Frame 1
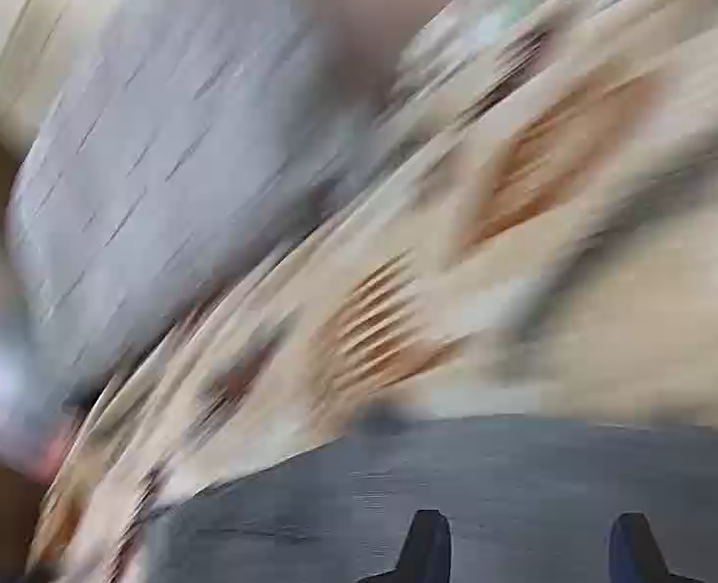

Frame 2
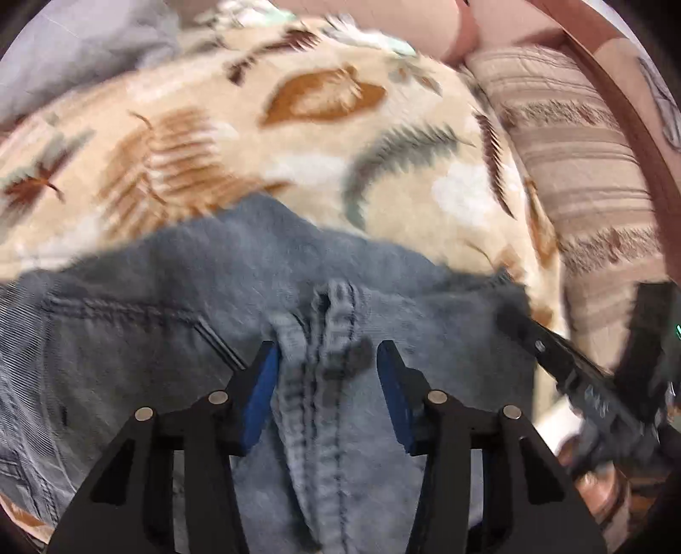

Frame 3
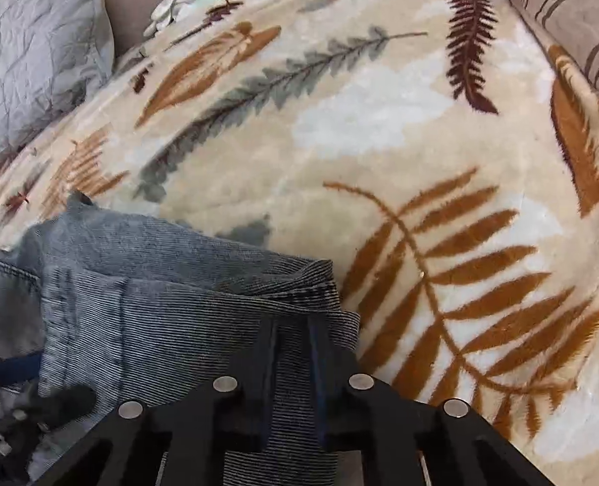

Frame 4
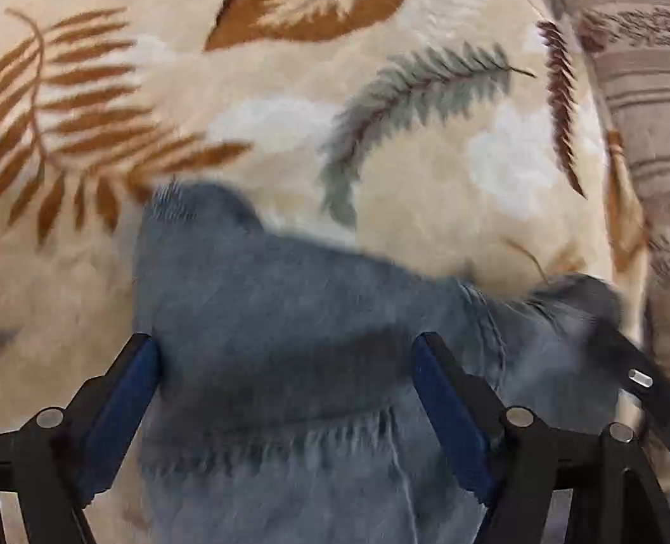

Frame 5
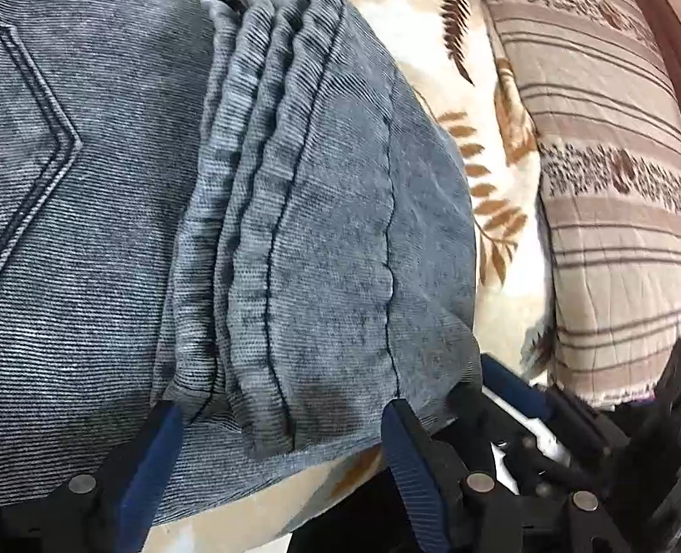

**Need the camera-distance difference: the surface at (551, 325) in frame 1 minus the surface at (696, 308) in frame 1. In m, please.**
0.055

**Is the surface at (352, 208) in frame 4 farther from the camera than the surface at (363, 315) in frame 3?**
yep

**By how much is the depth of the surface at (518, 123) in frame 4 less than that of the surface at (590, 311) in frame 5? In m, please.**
0.054

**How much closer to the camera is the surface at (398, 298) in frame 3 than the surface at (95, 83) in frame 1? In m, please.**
0.475

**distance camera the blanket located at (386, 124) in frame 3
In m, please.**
0.176

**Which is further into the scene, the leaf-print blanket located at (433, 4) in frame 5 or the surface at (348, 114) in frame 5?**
leaf-print blanket located at (433, 4) in frame 5

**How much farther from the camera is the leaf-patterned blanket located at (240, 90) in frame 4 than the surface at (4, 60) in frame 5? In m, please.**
0.112

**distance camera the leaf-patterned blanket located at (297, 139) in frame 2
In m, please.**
0.209

